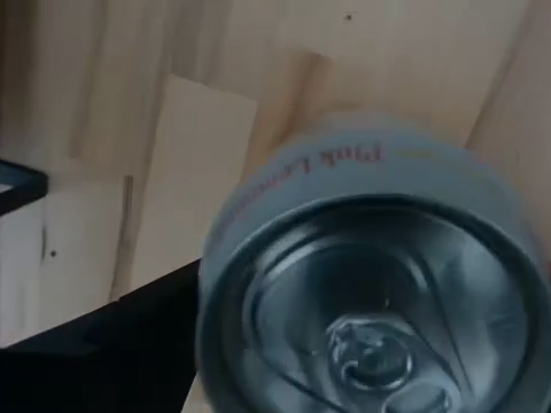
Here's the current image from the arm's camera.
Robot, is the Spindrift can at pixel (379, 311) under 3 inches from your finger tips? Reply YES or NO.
YES.
